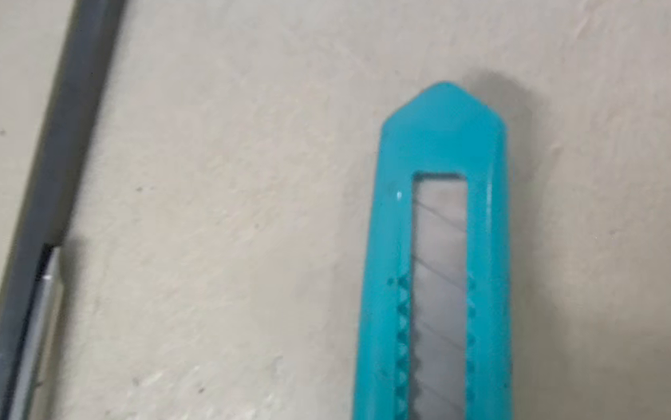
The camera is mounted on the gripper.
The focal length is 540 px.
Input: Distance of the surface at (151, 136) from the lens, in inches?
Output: That's 5.3 inches.
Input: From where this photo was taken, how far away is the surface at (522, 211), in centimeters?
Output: 10.7 centimeters.
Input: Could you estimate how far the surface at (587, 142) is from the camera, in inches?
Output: Its depth is about 4.1 inches.
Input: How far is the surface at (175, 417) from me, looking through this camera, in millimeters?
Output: Looks like 125 millimeters.
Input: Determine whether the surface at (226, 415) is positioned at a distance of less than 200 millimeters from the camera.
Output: yes
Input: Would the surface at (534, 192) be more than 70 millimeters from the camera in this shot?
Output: yes
